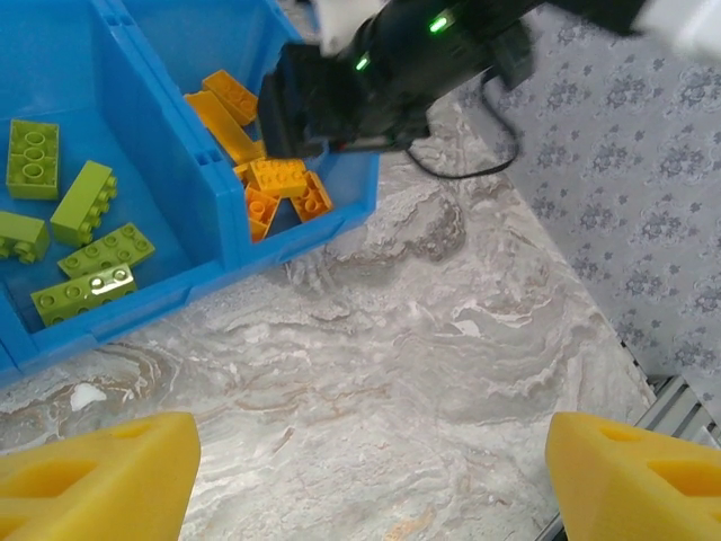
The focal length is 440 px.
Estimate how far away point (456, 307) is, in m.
0.498
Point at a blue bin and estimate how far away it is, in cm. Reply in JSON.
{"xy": [98, 68], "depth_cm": 37.3}
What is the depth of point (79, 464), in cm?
7.0
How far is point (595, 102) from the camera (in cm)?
60.6
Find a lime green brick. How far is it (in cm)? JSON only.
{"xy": [86, 202], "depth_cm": 33.9}
